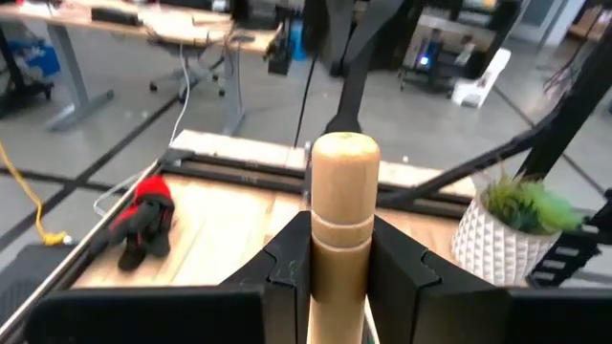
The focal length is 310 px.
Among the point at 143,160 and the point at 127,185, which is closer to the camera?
the point at 127,185

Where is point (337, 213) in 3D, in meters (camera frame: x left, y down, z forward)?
(-0.007, 0.010, 0.076)

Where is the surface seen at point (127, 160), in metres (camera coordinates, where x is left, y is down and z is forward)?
(1.217, -0.099, 2.071)

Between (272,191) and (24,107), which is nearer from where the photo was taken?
(272,191)

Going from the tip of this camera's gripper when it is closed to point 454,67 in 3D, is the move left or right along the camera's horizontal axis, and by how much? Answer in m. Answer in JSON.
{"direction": "right", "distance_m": 0.092}

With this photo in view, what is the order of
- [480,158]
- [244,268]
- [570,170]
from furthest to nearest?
[570,170], [480,158], [244,268]

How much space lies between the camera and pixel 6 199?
5.443 feet

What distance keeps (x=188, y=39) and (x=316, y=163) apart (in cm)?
195.3

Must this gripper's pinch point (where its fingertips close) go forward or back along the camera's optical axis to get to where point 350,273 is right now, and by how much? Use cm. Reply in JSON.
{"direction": "back", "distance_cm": 2.6}

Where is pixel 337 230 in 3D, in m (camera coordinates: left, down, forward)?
(-0.007, 0.014, 0.078)

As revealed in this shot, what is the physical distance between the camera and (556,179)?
253.6 centimetres

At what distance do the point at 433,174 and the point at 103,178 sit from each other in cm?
192.8

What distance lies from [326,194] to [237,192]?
59.0cm

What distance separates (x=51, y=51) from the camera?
2849mm

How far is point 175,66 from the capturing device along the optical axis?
3503 mm

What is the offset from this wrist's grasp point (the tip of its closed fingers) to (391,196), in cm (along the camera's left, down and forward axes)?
(-16.4, 2.6, 53.9)

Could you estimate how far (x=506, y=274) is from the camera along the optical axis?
1.660 ft

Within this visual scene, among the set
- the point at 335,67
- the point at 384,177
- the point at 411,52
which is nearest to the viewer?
the point at 335,67

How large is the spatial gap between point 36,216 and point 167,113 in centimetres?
129.7

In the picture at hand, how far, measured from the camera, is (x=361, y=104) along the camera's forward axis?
3255mm

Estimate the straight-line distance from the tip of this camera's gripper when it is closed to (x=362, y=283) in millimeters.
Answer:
26

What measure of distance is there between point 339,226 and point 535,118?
4.360 metres

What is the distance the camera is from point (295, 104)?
10.079 feet

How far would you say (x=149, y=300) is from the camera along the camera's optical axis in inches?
1.38

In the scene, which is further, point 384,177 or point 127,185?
point 127,185

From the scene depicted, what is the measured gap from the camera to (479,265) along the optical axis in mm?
520

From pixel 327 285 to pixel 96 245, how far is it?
522 mm
